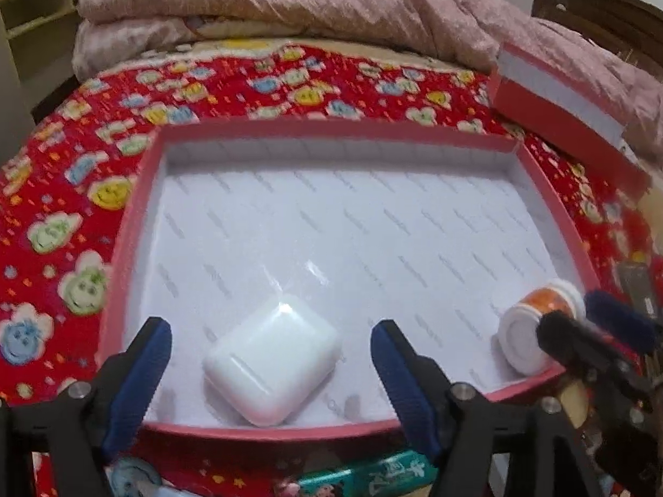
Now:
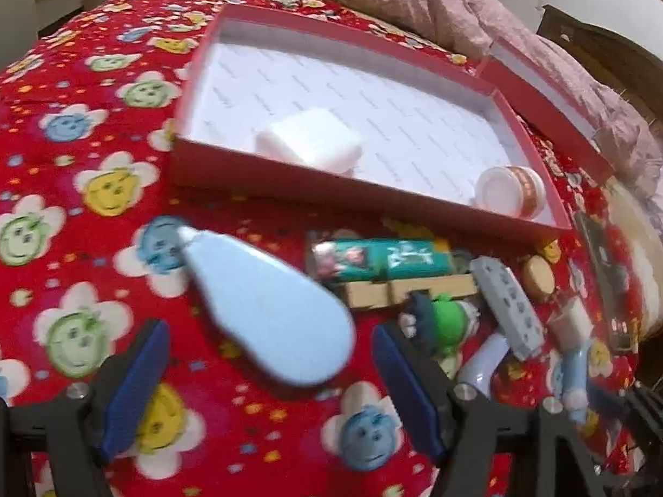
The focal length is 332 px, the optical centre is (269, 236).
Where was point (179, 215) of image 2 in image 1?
[140, 456]
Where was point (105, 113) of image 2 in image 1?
[51, 322]
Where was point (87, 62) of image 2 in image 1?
[30, 235]
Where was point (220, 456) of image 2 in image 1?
out of view
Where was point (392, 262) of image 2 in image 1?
[372, 489]
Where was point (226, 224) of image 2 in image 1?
[187, 465]
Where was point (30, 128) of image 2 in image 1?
out of view
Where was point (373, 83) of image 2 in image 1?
[364, 186]
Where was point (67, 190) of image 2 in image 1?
hidden
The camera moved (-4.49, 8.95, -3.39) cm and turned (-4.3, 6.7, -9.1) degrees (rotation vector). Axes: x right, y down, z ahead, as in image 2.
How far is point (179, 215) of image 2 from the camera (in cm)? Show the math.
Match in image 1: (140, 456)
Lens distortion: too large to triangulate
Depth ≈ 15.0 cm
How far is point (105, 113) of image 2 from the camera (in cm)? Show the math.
Match in image 1: (51, 322)
Lens distortion: too large to triangulate
Depth ≈ 17.2 cm
